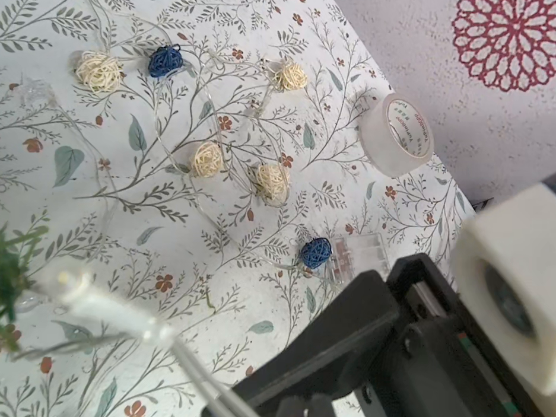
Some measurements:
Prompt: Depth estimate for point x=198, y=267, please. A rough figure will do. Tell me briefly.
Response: The distance between the lens and point x=198, y=267 is 347 mm.

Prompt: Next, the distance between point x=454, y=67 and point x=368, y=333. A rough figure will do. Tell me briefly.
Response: From point x=454, y=67 to point x=368, y=333 it is 565 mm.

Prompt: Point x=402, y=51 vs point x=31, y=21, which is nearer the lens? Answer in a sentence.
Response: Of point x=402, y=51 and point x=31, y=21, the one in front from the camera's view is point x=31, y=21.

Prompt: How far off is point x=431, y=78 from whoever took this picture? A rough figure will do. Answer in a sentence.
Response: As far as I can tell, point x=431, y=78 is 619 mm from the camera.

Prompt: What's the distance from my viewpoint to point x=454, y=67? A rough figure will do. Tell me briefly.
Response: Looking through the camera, point x=454, y=67 is about 588 mm away.

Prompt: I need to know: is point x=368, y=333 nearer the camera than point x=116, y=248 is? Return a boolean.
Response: True

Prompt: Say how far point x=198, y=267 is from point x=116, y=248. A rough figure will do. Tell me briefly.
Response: Point x=198, y=267 and point x=116, y=248 sit about 65 mm from each other.

